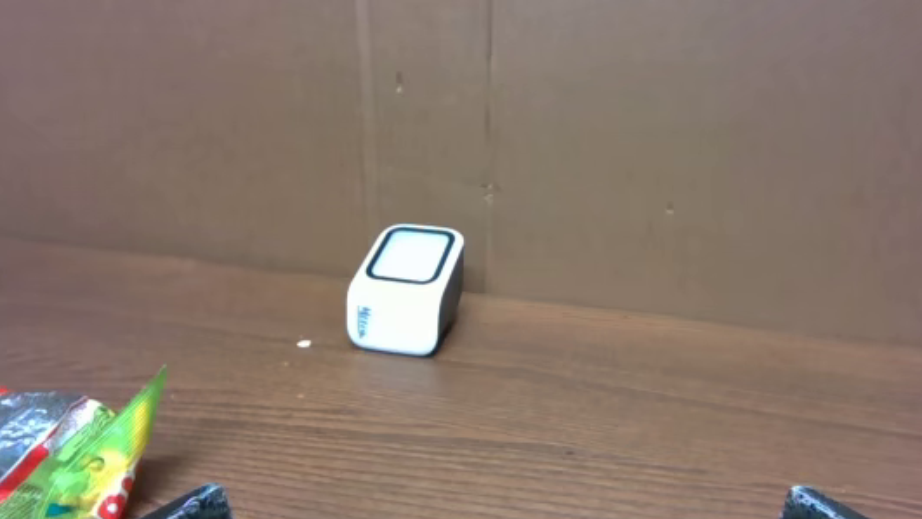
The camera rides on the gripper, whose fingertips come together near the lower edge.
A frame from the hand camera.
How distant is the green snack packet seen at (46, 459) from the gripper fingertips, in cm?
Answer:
Around 33.7 centimeters, I'd say.
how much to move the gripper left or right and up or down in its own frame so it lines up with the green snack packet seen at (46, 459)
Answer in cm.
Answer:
Move the gripper 25.6 centimeters to the left and 13.4 centimeters down.
